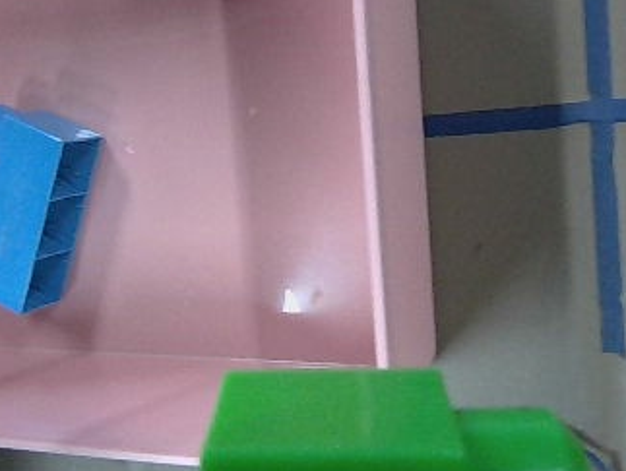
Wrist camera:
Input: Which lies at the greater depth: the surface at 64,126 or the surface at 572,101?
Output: the surface at 64,126
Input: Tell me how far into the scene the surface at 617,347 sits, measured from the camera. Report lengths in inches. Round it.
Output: around 15 inches
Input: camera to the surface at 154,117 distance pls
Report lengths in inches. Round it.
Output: around 18 inches
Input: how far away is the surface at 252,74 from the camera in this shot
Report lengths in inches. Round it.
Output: around 17 inches
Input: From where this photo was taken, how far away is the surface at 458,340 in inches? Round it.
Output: around 16 inches
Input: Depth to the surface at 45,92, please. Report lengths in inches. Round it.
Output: around 18 inches
